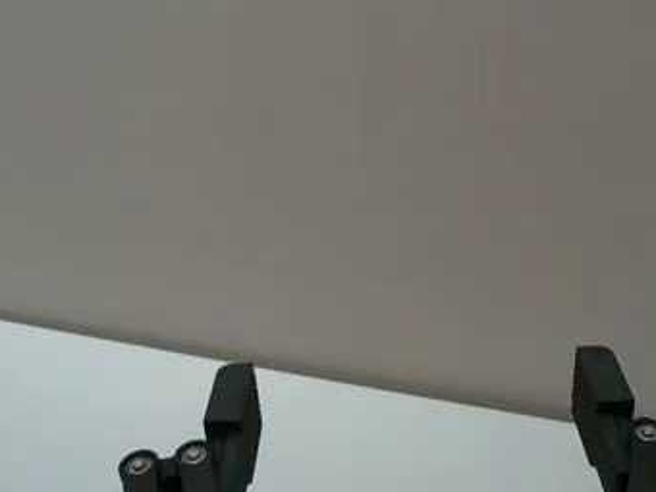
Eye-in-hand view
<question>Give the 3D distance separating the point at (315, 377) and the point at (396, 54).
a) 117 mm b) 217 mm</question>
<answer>b</answer>
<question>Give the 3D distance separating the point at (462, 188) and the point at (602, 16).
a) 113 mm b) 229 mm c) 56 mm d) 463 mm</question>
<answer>a</answer>
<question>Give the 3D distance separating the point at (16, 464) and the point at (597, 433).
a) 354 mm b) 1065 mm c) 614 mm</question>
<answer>a</answer>
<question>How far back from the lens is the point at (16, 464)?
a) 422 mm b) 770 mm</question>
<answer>a</answer>
